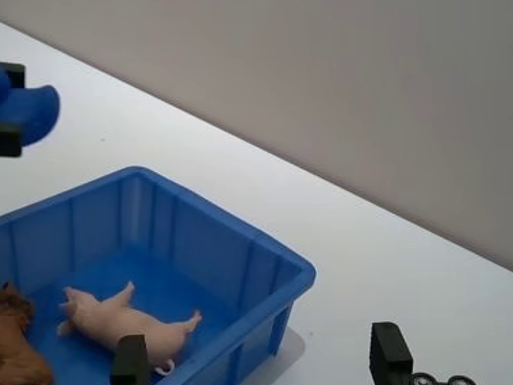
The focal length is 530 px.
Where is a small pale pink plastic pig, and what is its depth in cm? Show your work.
Pixel: (108, 319)
Opposite edges: (66, 297), (185, 343)
Size in pixels = √((185 − 66)² + (343 − 297)²) = 128 px
True size ≈ 8.4 cm
Distance = focal length × true size ÷ size in pixels = 530 × 8.4 ÷ 128 = 34.8 cm
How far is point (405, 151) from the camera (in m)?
0.561
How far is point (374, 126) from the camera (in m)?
0.569
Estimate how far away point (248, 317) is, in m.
0.300
